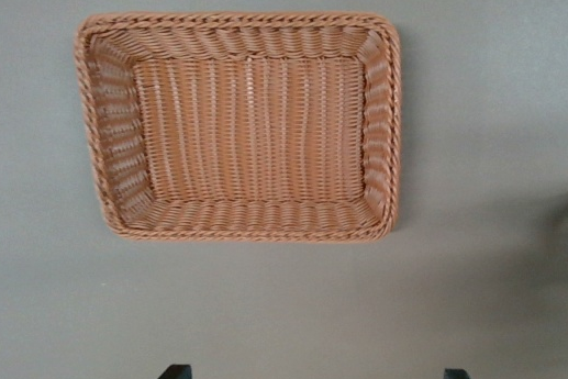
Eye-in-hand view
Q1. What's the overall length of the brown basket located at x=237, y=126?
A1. 34.4 centimeters

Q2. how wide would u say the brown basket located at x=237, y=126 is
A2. 24.3 centimeters

